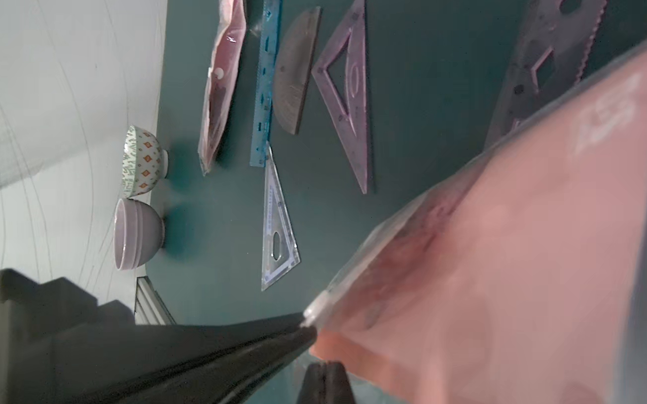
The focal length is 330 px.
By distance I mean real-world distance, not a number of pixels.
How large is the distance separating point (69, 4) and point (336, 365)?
73.8 cm

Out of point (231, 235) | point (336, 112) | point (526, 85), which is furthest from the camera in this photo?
point (231, 235)

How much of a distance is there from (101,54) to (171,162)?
247 millimetres

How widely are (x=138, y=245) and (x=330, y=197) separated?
435 mm

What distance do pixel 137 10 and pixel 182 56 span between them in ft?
0.62

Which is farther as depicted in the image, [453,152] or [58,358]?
[453,152]

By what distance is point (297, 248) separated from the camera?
0.28 m

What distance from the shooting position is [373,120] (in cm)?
22.5

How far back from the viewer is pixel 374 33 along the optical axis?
0.23 meters

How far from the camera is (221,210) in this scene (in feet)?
1.31

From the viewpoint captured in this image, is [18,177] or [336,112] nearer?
[336,112]

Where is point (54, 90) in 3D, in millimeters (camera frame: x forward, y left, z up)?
(569, 471, 183)

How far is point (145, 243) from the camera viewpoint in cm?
55.6

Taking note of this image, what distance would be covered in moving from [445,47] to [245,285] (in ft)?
0.89

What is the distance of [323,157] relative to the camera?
0.26 m

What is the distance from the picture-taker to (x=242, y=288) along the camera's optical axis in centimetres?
35.0

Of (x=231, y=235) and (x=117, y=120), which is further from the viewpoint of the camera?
(x=117, y=120)

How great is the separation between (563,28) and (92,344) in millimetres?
208

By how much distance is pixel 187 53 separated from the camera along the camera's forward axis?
52.5 centimetres

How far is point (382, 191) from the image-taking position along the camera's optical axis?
21.6 centimetres

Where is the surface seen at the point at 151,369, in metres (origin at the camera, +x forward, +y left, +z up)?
(0.092, 0.048, -0.043)

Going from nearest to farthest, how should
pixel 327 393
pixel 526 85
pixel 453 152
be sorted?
pixel 327 393 < pixel 526 85 < pixel 453 152

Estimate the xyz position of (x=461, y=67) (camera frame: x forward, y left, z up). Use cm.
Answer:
(18.0, -7.4, 6.7)
